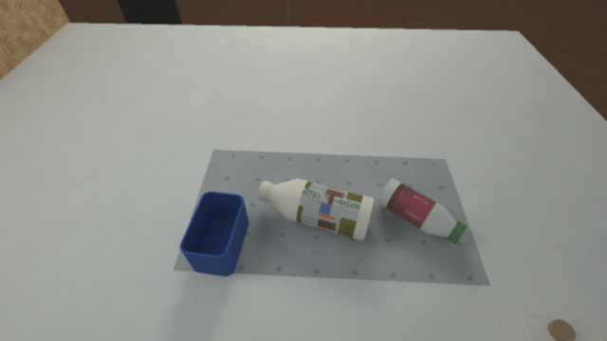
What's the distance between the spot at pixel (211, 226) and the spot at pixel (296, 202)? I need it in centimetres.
13.7

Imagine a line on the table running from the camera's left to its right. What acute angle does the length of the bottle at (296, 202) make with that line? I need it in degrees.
18

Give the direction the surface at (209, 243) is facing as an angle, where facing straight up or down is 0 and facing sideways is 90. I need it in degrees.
0

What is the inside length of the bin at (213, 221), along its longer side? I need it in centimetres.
8.9

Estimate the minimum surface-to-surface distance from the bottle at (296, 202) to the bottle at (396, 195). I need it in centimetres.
1.6

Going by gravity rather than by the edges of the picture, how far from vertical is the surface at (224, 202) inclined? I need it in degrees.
0

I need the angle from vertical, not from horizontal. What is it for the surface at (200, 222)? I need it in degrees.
0

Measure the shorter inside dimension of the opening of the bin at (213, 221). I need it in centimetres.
5.5

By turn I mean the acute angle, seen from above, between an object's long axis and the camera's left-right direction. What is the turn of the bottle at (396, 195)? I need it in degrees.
40

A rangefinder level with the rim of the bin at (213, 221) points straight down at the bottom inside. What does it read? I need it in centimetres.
5.5

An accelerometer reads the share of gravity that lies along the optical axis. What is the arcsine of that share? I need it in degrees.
49

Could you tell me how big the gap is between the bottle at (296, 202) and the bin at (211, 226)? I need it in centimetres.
2.4

